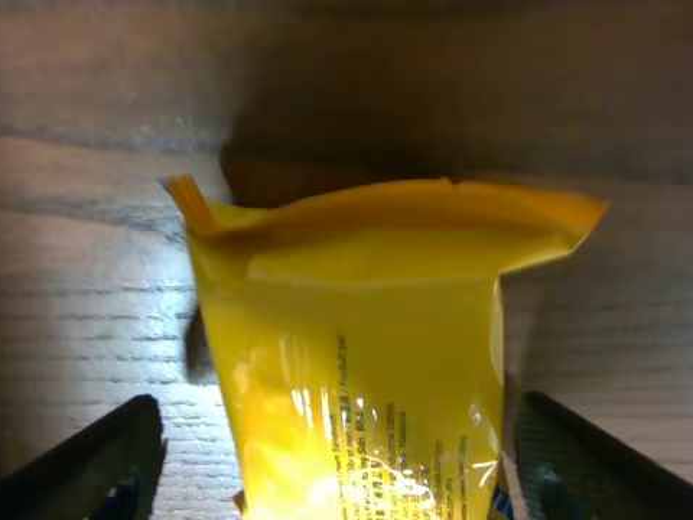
Q1. Work out how much the end effector should move sideways and vertically to point at the yellow Apollo cake packet.
A1. right by 0.1 in, up by 1.6 in

